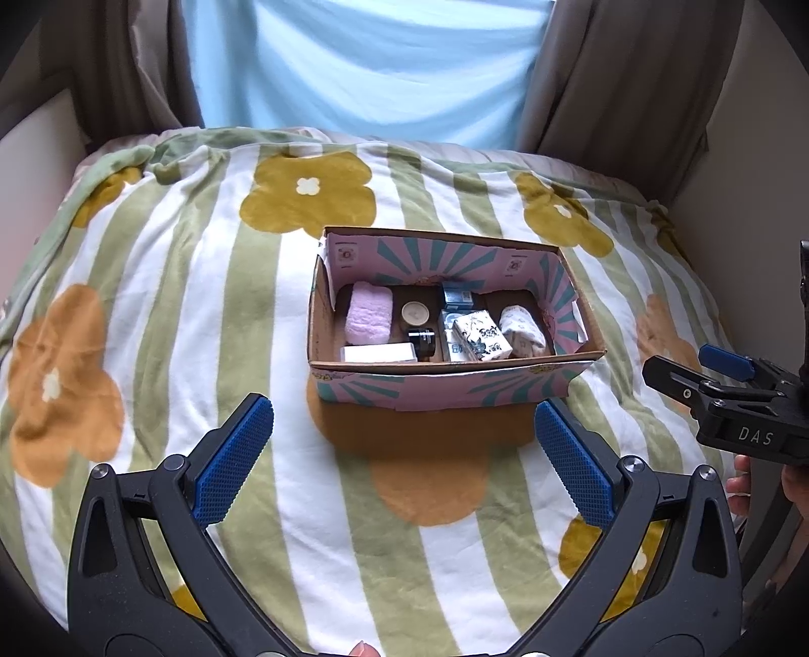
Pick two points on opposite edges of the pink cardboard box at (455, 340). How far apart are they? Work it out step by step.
True size ≈ 20.8 cm
Edges: (452, 407), (462, 235)
Apparent size = √((462 - 452)² + (407 - 235)²) = 172 px
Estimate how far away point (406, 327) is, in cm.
38.7
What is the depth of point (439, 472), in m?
0.31
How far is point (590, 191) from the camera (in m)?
0.75
